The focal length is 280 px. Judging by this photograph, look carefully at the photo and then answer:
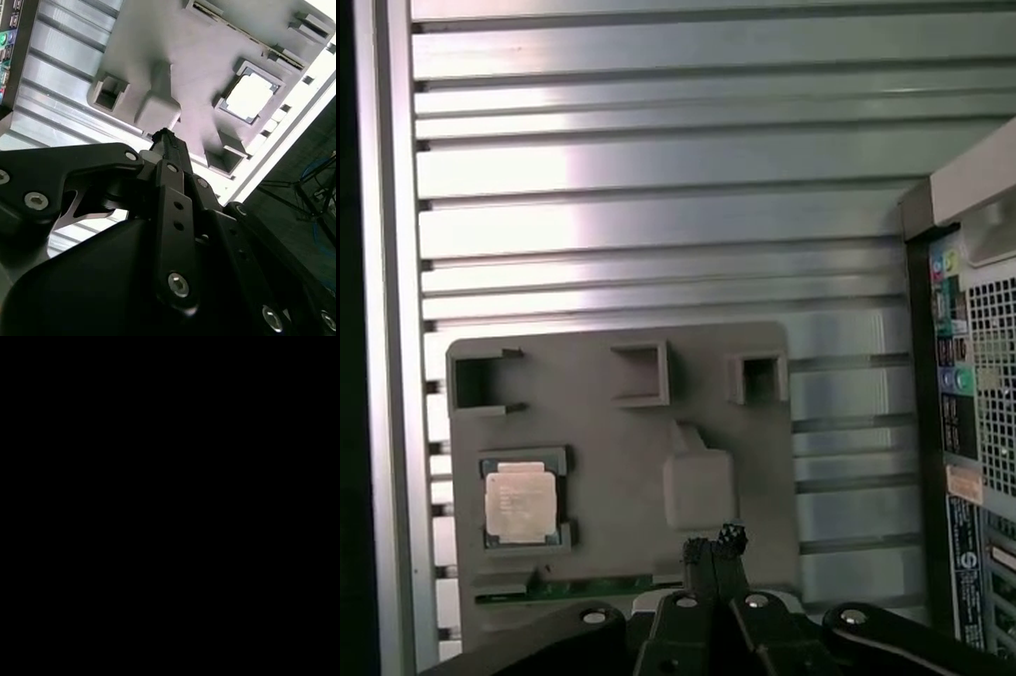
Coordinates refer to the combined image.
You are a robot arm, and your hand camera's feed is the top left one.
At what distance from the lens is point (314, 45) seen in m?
0.314

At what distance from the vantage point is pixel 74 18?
29.9cm

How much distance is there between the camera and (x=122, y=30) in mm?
302

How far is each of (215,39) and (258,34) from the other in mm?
46

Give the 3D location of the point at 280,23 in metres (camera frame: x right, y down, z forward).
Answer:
(0.121, -0.156, 0.302)

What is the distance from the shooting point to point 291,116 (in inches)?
14.36

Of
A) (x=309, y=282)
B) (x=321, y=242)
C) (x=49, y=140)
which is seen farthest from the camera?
(x=321, y=242)

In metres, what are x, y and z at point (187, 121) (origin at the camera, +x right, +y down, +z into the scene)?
(0.024, -0.060, 0.360)

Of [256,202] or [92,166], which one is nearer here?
[92,166]

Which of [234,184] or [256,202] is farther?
[256,202]

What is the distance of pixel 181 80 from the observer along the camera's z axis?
332 mm

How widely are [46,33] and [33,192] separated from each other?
0.299 m

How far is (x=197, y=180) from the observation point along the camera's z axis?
0.445 feet

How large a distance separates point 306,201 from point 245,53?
3.376 ft

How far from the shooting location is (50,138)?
375 mm

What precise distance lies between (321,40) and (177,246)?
0.302m

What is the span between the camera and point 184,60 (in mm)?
320
